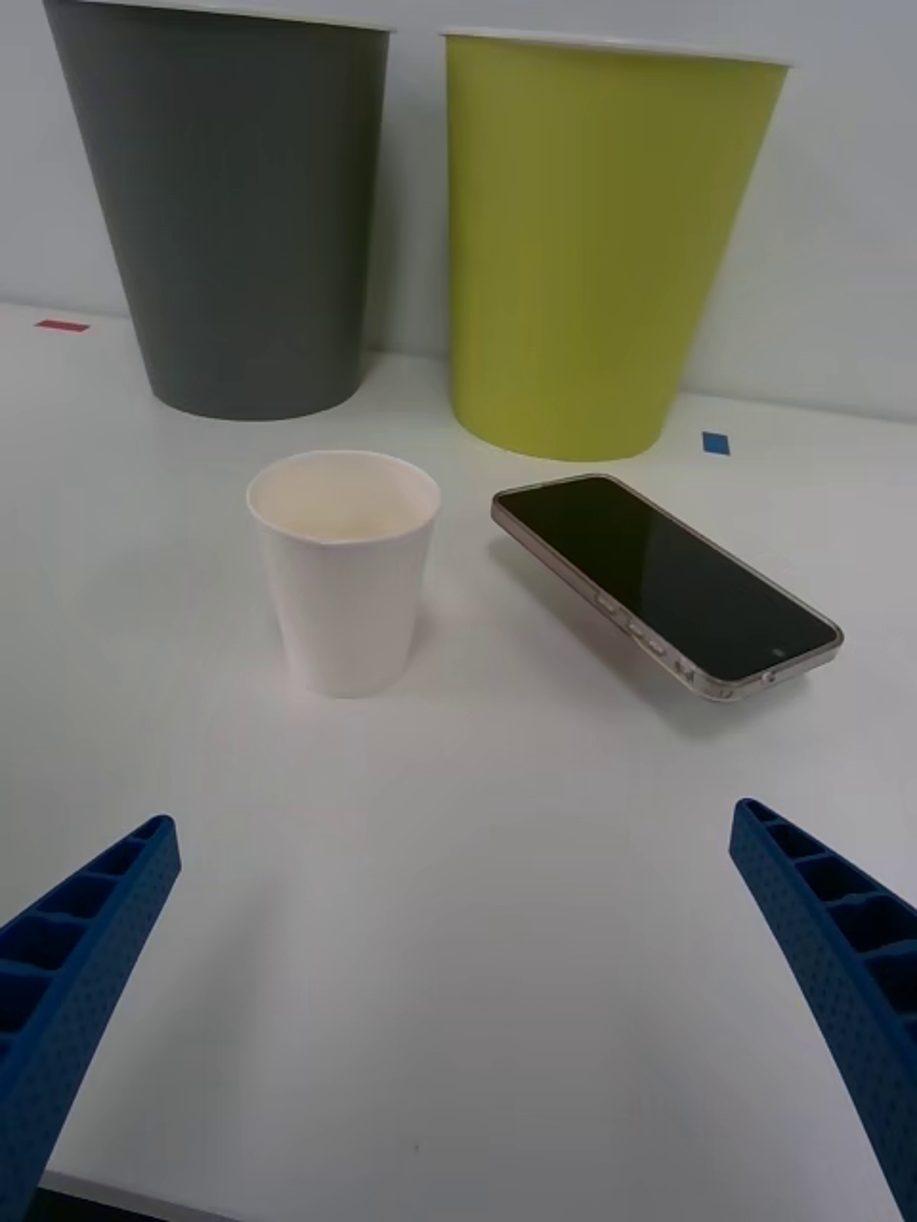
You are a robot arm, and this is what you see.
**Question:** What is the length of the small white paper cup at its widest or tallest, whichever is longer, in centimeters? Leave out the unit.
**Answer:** 10.1

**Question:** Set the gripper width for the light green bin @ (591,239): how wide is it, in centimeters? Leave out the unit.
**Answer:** 17.1

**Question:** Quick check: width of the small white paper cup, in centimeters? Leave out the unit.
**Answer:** 5.8

